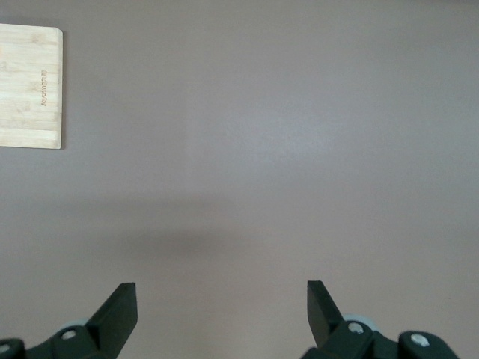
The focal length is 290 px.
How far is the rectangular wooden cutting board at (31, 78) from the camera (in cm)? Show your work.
True size ≈ 23.8 cm
Edge pixels: (31, 26), (31, 146)
Size in pixels = 146 − 26 = 120 px
Distance from the camera = focal length × true size / size in pixels = 290 × 23.8 / 120 = 57.5 cm
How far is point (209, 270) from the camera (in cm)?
62.2
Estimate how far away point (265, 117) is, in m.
0.605
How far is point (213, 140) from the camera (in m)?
0.605
